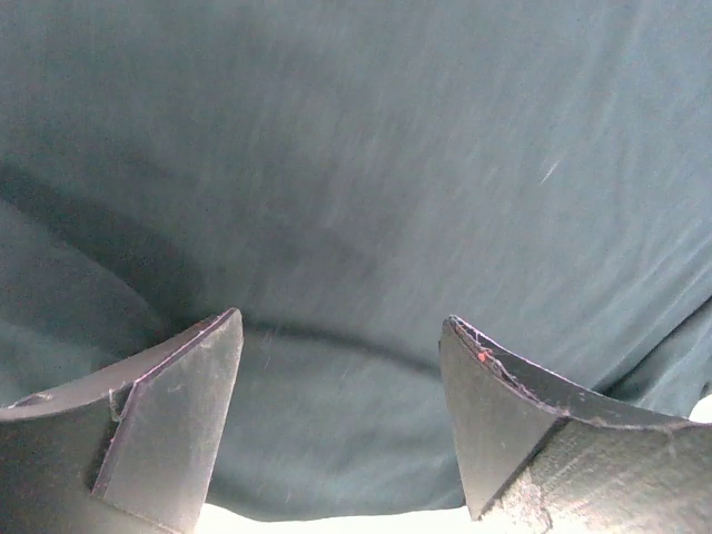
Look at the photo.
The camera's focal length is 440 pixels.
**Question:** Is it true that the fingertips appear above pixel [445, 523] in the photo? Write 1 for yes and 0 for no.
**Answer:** 1.

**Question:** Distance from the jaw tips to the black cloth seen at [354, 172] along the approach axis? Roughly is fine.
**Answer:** Roughly 2 inches.

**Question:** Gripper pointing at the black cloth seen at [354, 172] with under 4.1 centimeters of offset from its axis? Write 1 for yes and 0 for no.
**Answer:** 1

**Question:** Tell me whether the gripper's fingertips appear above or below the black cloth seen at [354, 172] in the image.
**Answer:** Below.

